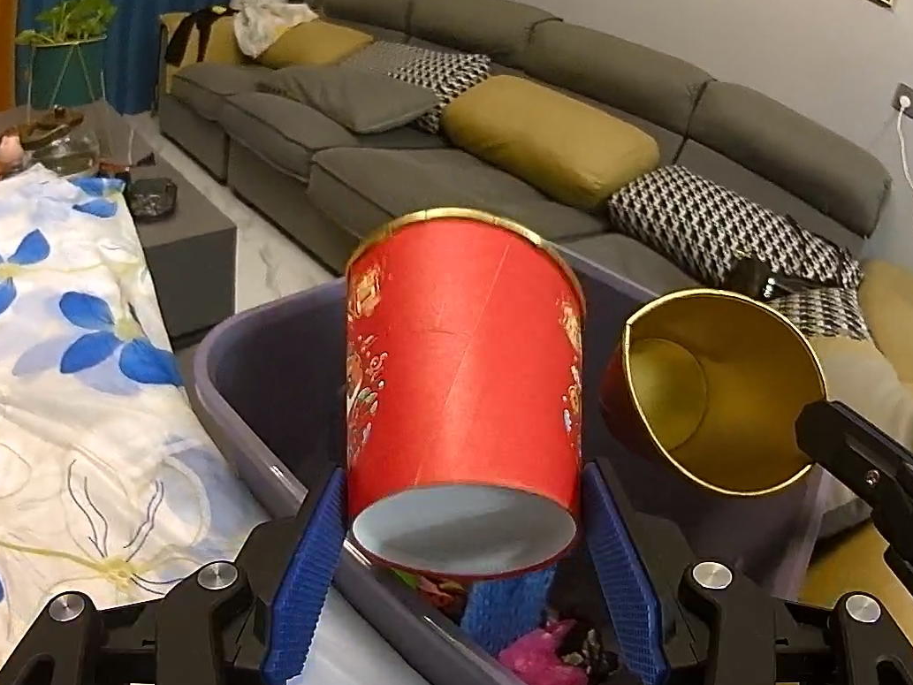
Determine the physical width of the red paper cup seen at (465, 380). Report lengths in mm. 54 mm wide.
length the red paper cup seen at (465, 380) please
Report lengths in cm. around 9.6 cm
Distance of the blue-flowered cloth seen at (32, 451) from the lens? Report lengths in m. Roughly 0.177 m from the viewpoint.
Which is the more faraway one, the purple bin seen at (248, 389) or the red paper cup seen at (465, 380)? Looks like the purple bin.
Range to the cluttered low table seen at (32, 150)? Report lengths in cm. Maybe 57.7 cm.
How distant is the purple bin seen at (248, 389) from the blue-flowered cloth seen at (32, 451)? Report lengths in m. It's about 0.110 m.
